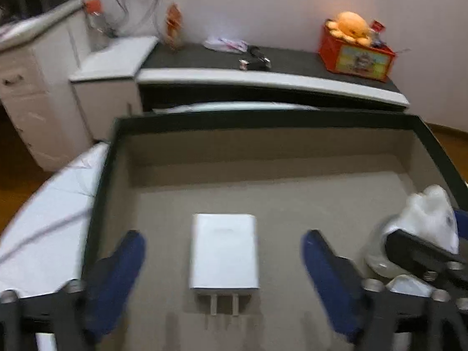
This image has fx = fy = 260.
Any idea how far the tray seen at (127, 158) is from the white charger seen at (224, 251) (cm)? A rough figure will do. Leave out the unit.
11
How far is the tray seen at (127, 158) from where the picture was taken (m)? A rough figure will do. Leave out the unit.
0.19
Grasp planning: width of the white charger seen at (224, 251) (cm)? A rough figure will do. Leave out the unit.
4
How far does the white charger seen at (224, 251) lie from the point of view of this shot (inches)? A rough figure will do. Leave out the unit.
6
